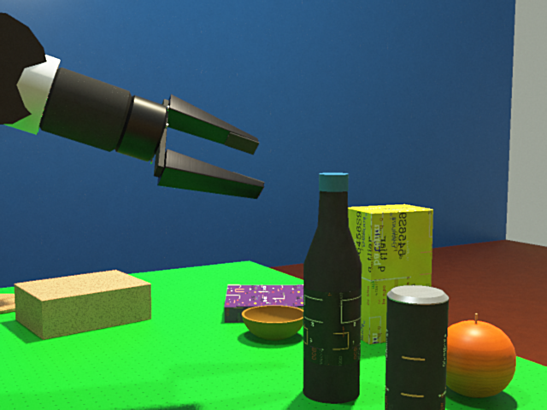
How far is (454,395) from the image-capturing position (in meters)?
0.684

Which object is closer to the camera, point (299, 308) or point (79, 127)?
point (79, 127)

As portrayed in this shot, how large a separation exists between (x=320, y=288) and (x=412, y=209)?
0.261 meters

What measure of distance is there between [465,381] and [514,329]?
109.04 inches

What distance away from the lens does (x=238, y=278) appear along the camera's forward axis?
4.053 ft

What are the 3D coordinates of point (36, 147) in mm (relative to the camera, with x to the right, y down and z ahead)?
(-1376, -335, 3793)

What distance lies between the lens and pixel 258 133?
4527 millimetres

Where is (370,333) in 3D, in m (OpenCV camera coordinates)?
(0.125, 0.166, 0.844)

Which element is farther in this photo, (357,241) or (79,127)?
(357,241)

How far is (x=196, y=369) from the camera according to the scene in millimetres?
757

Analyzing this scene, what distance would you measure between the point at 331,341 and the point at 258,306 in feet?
0.986

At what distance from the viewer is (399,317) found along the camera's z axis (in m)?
0.558

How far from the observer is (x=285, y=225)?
470.8cm

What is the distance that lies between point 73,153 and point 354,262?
350.9 centimetres

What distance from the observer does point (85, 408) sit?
0.648 metres

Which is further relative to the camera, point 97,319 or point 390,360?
point 97,319

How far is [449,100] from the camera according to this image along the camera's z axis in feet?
17.743
